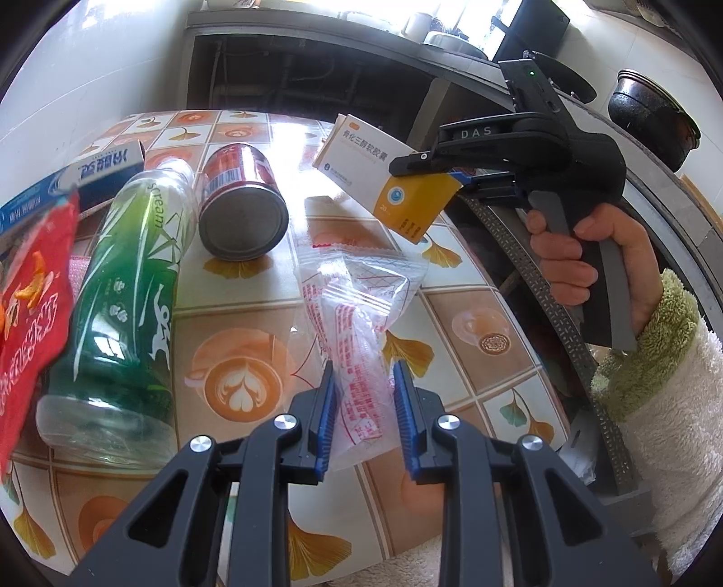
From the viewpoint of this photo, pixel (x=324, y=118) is 46 inches away.
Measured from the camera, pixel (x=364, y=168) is 9 inches away.
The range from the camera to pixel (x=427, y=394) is 4 inches.
